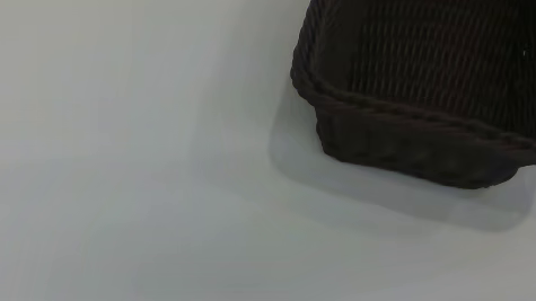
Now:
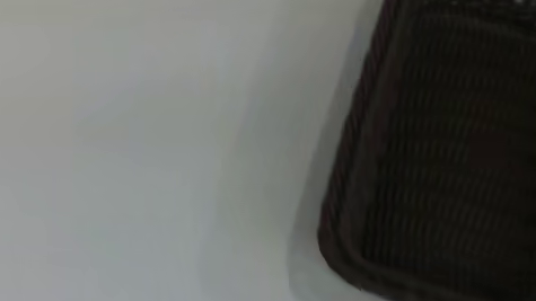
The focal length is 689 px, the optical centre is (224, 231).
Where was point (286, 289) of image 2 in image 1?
[270, 169]
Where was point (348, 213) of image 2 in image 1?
[318, 56]
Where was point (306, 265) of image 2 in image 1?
[288, 150]
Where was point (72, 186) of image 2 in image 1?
[76, 90]
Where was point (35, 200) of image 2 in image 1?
[42, 101]
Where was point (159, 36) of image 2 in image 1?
out of view
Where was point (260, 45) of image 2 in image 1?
out of view
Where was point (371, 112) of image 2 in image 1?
out of view
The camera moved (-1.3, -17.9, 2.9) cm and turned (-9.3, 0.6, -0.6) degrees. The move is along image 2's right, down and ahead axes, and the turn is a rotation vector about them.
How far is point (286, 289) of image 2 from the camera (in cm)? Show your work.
Match in image 1: (270, 169)
Lens distortion: small
Corrected for the turn = (270, 169) rotated by (9.3, -0.6, 0.6) degrees = (265, 54)
Parallax in y = 54 - 289 = -235 px
Pixels from centre = 54 - 231 = -177 px
Depth = (focal length × move down - pixels from centre × move ahead) / parallax = (689 × (-17.9) - (-177) × 2.9) / (-235) = (-12333.1 - (-513.3)) / (-235) = -11819.8 / (-235) = 50.3 cm
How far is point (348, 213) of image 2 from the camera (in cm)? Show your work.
Match in image 1: (318, 56)
Lens distortion: small
Corrected for the turn = (318, 56) rotated by (9.3, -0.6, 0.6) degrees = (318, -68)
Parallax in y = -68 - 213 = -281 px
Pixels from centre = -68 - 231 = -299 px
Depth = (focal length × move down - pixels from centre × move ahead) / parallax = (689 × (-17.9) - (-299) × 2.9) / (-281) = (-12333.1 - (-867.1)) / (-281) = -11466 / (-281) = 40.8 cm
